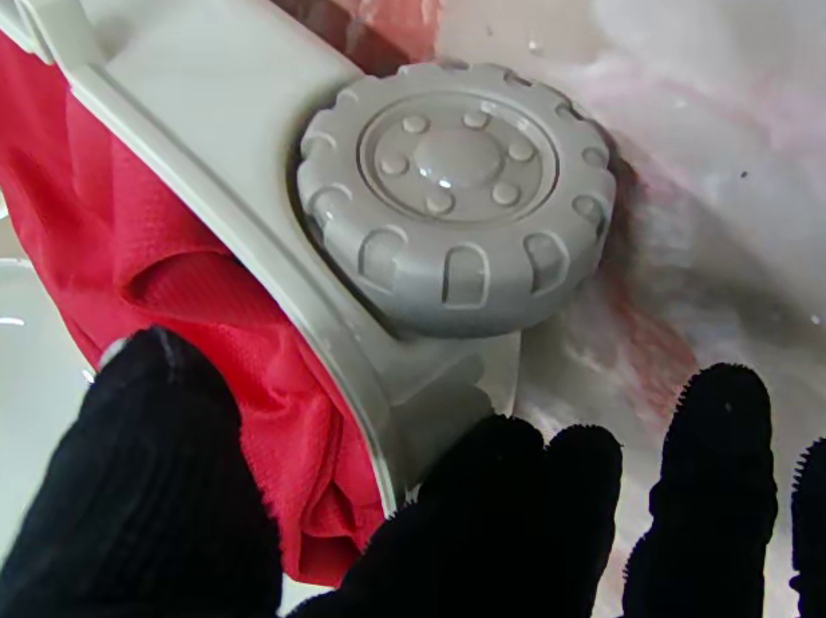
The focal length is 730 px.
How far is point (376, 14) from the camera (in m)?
0.167
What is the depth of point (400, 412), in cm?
11.9
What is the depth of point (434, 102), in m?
0.127
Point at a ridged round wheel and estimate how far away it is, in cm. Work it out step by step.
Pixel: (457, 182)
Edge pixels: (299, 199), (612, 199)
Size in pixels = 612 − 299 = 313 px
Physical size ≈ 5.1 cm
Distance from the camera = focal length × physical size / size in pixels = 730 × 5.1 / 313 = 11.9 cm
